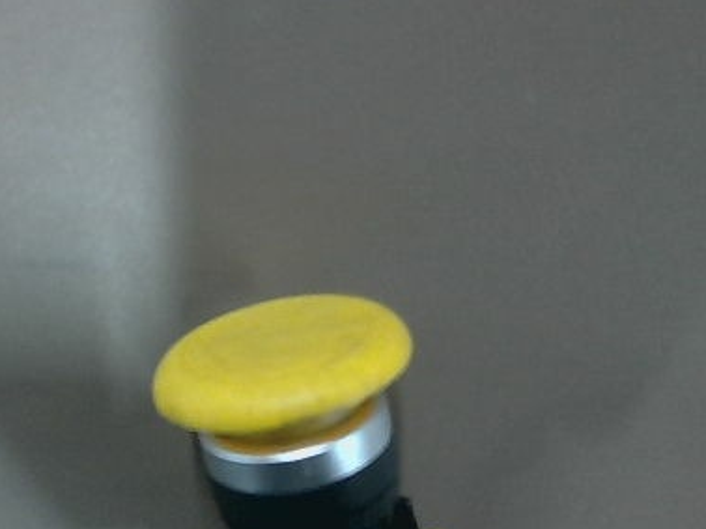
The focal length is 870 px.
1. How far away from the viewer does the surface at (561, 449) sit? I need it in centimetres. Roughly is fine.
Approx. 18 centimeters.
2. Distance of the surface at (579, 492) relative to the surface at (221, 223)? I need it in centimetres. Roughly is fine.
Approx. 9 centimeters.
3. I'm trying to figure out if the surface at (374, 376) or the surface at (598, 185) is closer to the camera. Which?
The surface at (374, 376).
